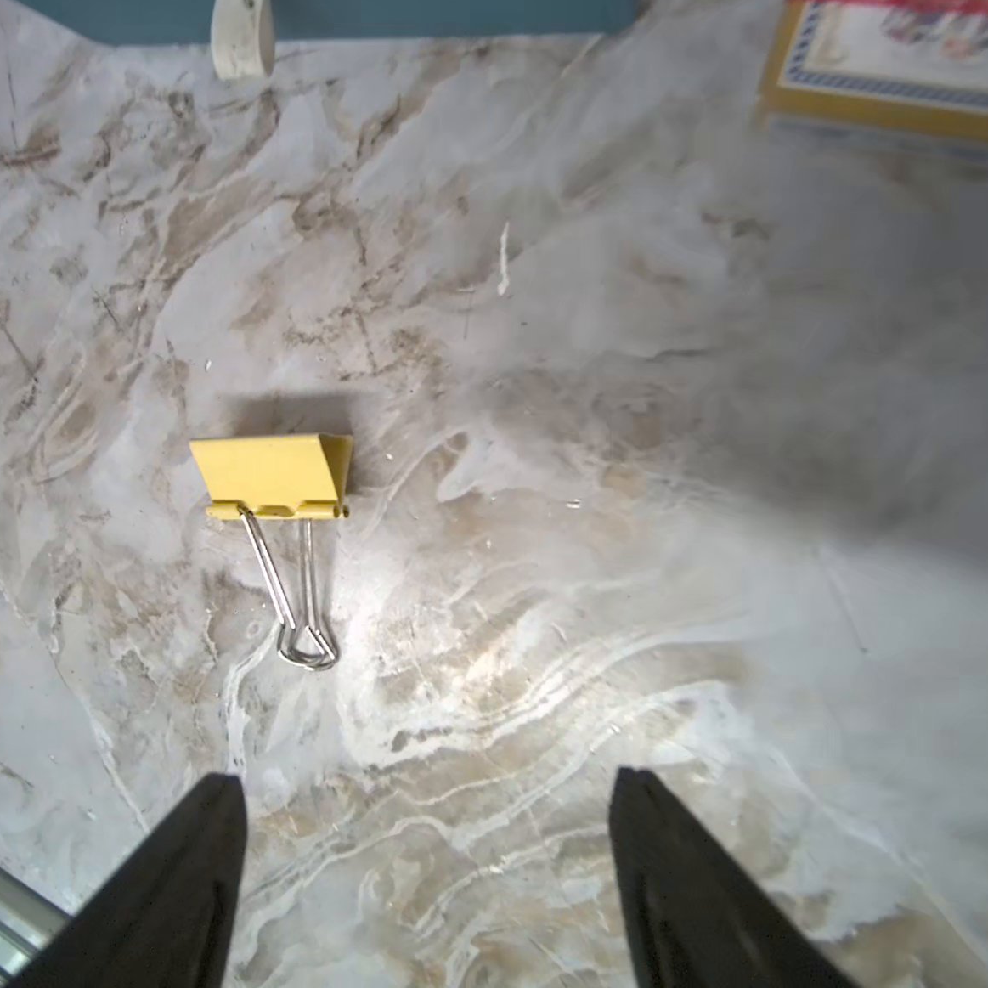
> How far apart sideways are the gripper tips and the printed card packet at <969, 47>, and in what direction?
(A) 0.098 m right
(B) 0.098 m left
A
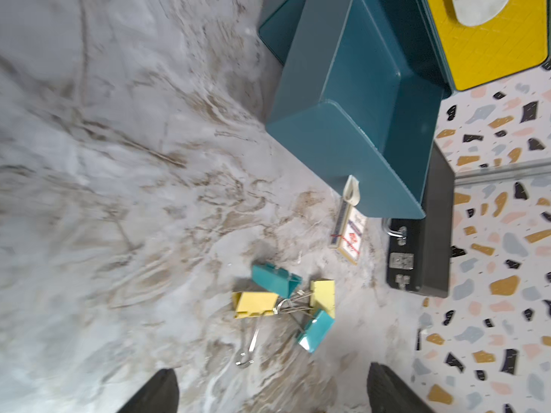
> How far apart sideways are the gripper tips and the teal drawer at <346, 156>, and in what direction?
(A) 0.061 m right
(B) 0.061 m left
A
